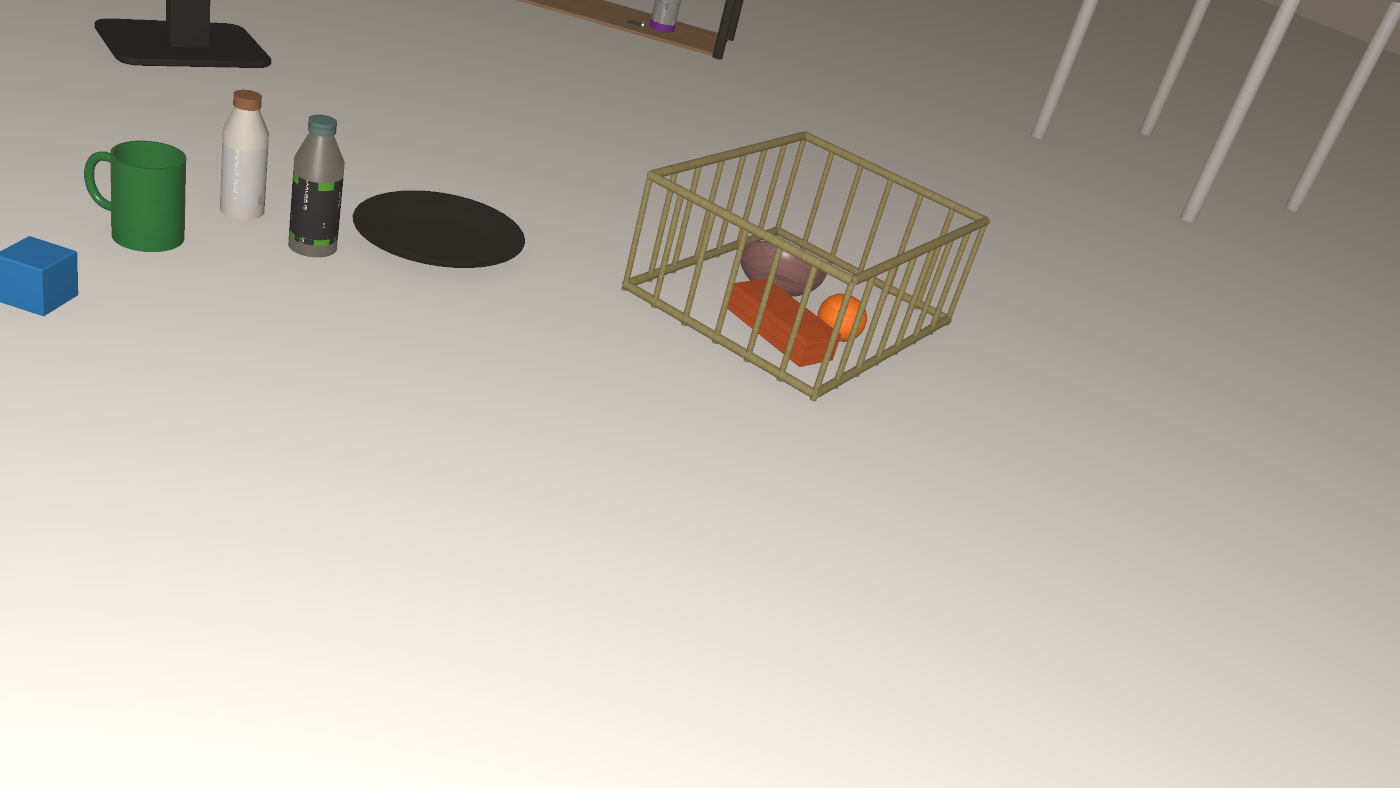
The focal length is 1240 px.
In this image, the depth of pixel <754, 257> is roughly 1.65 metres.
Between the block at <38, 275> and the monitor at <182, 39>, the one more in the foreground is the block.
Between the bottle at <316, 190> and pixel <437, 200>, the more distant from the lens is pixel <437, 200>.
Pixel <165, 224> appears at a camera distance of 1.33 metres.
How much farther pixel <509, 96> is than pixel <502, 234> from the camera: 0.46 metres.
